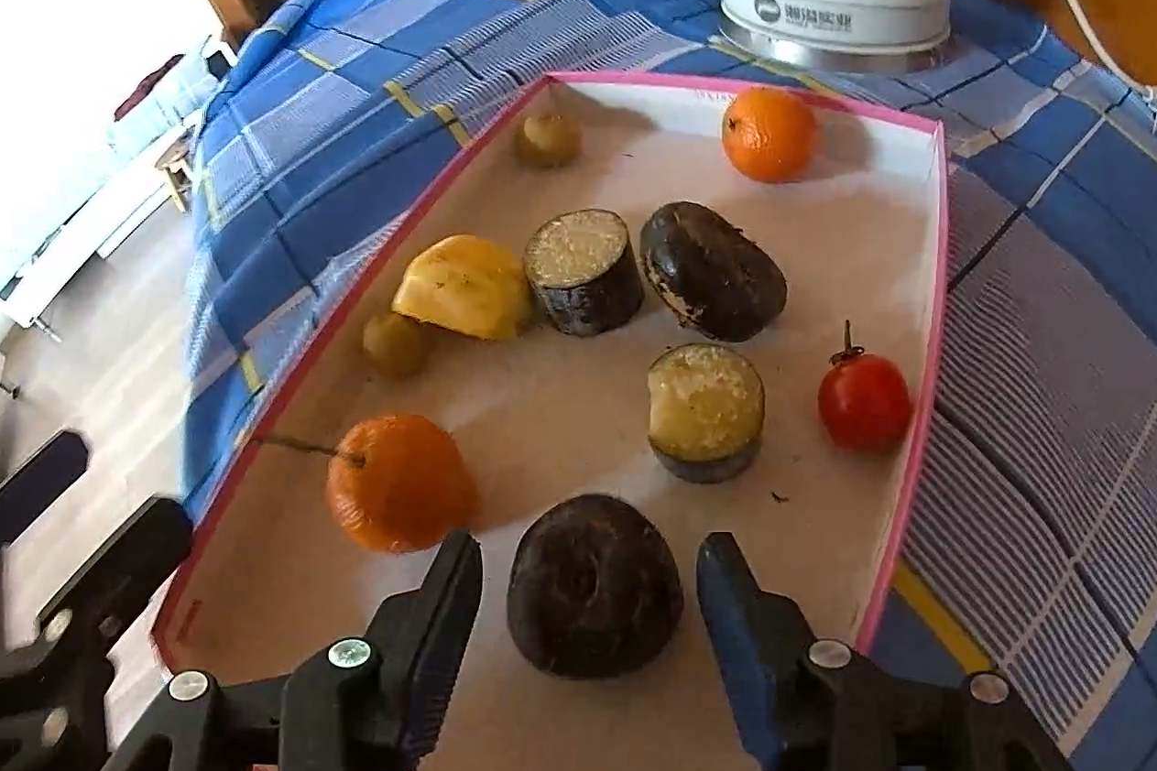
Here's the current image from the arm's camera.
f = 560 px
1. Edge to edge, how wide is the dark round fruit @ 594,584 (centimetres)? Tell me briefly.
For the dark round fruit @ 594,584, the width is 3.6cm.
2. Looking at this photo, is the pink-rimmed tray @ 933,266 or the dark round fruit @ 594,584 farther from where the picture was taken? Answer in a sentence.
For the pink-rimmed tray @ 933,266 versus the dark round fruit @ 594,584, the deeper object is the pink-rimmed tray.
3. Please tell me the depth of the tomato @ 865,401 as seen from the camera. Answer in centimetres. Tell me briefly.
The distance between the lens and the tomato @ 865,401 is 13.3cm.
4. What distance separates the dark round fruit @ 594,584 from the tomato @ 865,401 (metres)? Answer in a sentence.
A string stretched from the dark round fruit @ 594,584 to the tomato @ 865,401 would measure 0.083m.
